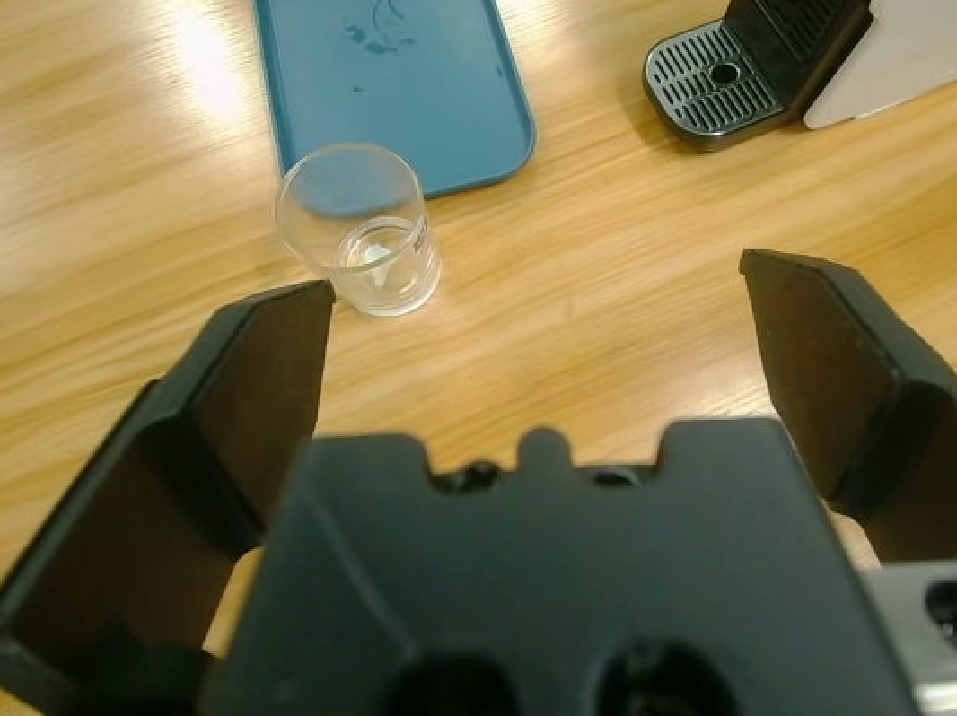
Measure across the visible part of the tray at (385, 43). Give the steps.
Physical size ≈ 17.0 cm
Edge pixels: (269, 86), (505, 41)
Apparent size = √((505 - 269)² + (86 - 41)²) = 240 px
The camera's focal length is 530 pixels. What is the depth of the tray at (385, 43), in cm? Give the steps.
Depth = focal length × physical size / apparent size = 530 × 17.0 / 240 = 37.5 cm
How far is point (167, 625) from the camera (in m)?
0.07
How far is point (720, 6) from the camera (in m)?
0.41
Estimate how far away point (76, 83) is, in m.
0.37
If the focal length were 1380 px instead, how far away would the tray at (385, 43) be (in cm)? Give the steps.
Depth = focal length × physical size / apparent size = 1380 × 17.0 / 240 = 97.8 cm
